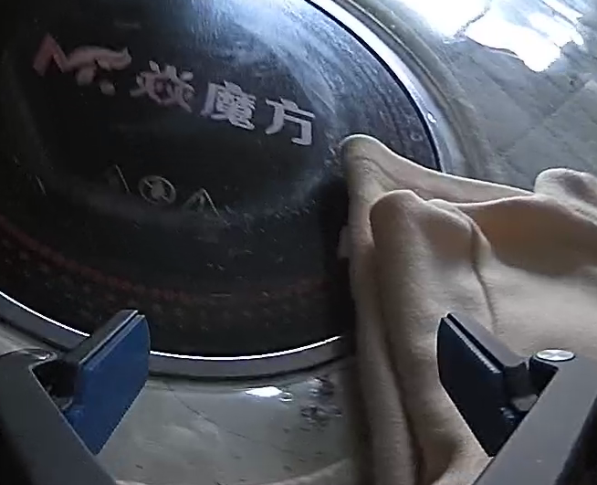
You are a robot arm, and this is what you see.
What depth would a depth sensor at the camera report for point [446, 454]? No need to be exact. Say it as you would aloud.
seven inches
Along the viewing direction, how far away is point [44, 215]? No need to be exact. Say it as you would aloud.
eight inches
Quick check: how far is point [367, 409] from point [236, 124]? No need to be exact. Say it as you would aloud.
five inches
Depth comparison between point [214, 299] and point [122, 455]: which is farther?
point [214, 299]
How far does point [101, 232] lie from the point of view of this shot? No need to be exact. Say it as you would aloud.
eight inches
the camera and point [367, 409] more than 10 inches apart? True or false?
false
